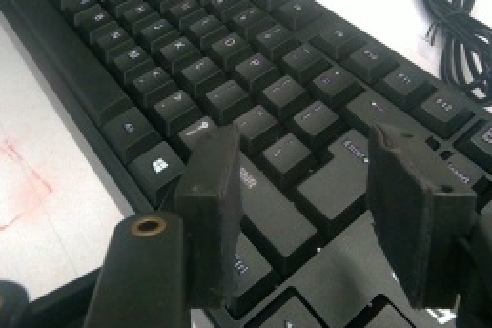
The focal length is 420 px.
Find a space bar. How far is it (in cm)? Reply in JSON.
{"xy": [103, 102], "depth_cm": 17.3}
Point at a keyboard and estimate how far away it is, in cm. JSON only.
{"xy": [180, 44], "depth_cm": 19.1}
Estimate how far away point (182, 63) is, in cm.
18.6
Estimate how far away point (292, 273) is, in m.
0.130
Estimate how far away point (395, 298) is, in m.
0.122
